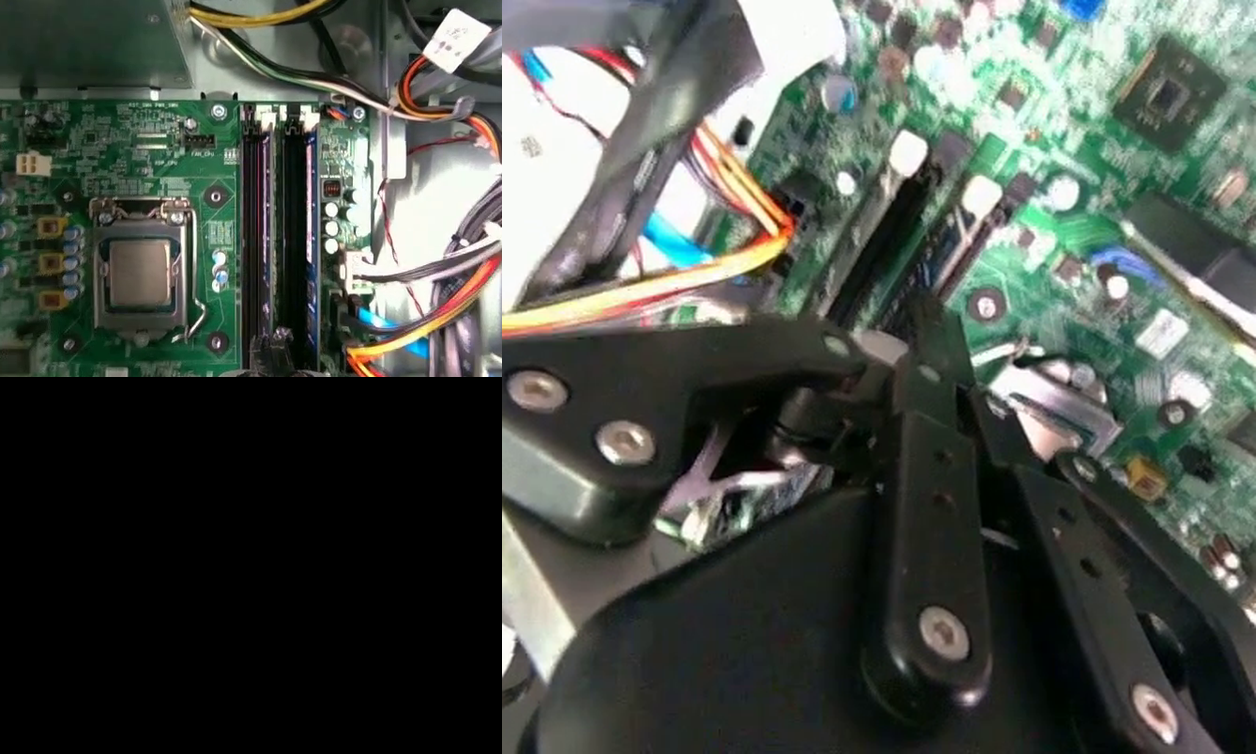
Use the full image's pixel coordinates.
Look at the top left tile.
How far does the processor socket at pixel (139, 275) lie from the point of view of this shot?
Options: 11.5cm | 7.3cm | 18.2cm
18.2cm
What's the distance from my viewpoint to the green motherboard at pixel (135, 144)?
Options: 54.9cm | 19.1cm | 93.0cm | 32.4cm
19.1cm
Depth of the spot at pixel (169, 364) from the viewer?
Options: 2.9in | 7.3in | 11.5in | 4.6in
7.3in
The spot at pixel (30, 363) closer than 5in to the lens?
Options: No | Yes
No
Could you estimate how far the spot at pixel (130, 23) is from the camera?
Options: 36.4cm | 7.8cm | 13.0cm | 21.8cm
13.0cm
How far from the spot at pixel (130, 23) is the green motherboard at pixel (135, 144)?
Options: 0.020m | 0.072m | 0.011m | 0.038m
0.072m
